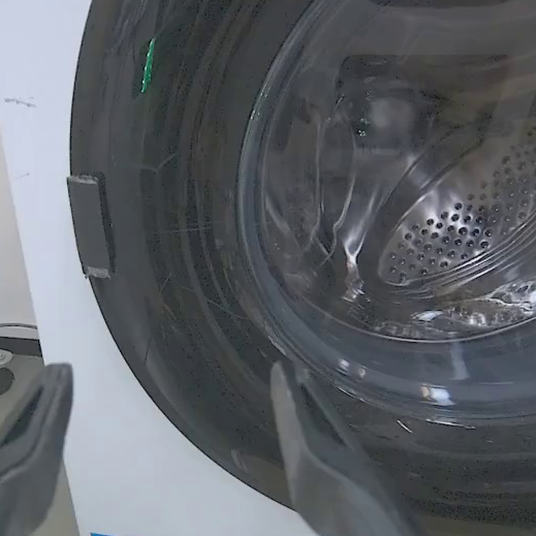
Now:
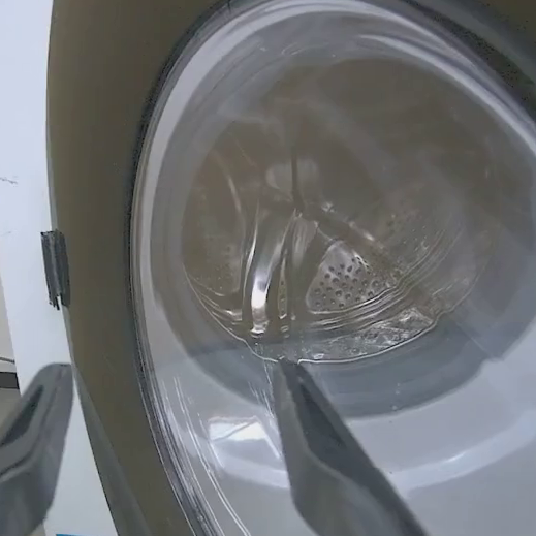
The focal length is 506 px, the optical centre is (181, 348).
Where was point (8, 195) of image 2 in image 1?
[24, 123]
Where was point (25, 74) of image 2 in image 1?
out of view
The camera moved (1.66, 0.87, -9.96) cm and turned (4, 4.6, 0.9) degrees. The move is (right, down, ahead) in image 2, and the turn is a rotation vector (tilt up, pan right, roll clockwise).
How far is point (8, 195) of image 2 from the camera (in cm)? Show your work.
Match in image 1: (24, 123)
Lens distortion: small
Without the rotation = (24, 123) rotated by (-4, -4.6, -0.9) degrees = (-20, 161)
Parallax in y = 161 - 195 = -34 px
Pixels from centre = 161 - 348 = -187 px
Depth = (focal length * move down - pixels from centre * move ahead) / parallax = (506 * 0.87 - (-187) * (-9.96)) / (-34) = (440.22 - 1862.52) / (-34) = -1422.3 / (-34) = 41.8 cm
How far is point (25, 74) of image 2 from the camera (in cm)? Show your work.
Match in image 1: out of view, so can't triangulate
Depth: about 36.9 cm
